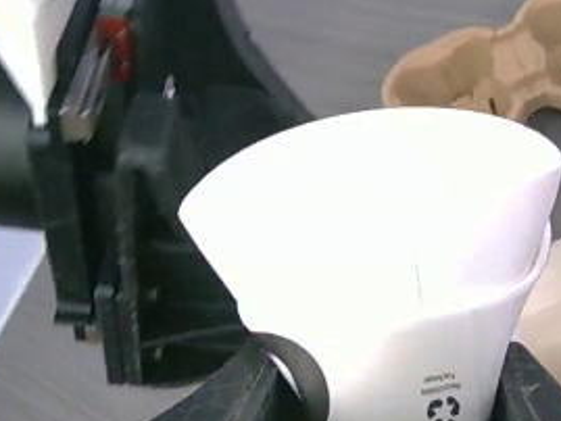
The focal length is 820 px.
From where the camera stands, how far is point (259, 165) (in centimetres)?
14.4

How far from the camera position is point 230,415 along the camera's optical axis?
0.103m

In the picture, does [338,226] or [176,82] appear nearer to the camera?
[338,226]

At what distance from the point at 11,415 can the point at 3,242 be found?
194 millimetres

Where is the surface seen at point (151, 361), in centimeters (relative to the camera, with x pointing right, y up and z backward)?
(-3.8, -4.6, -25.2)

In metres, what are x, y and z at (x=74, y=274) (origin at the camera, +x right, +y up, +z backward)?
(-0.057, -0.018, -0.242)

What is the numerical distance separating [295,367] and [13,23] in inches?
4.50

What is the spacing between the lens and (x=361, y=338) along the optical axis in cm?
11.2

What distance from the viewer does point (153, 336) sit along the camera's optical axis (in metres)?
0.244

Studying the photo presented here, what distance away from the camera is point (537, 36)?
0.595 metres

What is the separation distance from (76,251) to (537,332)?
21.0 cm

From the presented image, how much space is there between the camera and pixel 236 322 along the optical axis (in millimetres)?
249

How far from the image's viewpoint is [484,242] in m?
0.114

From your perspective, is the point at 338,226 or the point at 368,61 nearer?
the point at 338,226

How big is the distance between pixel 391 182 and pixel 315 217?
0.020 m

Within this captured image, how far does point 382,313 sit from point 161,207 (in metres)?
0.103

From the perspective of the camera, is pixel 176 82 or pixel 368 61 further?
pixel 368 61

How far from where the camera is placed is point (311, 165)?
14.1 cm

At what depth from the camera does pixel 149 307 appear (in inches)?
9.53

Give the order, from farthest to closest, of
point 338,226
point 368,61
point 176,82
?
point 368,61
point 176,82
point 338,226

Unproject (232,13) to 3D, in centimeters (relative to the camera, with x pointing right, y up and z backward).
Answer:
(-1.4, 6.2, -26.9)

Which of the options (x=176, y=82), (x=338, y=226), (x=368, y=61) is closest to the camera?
(x=338, y=226)
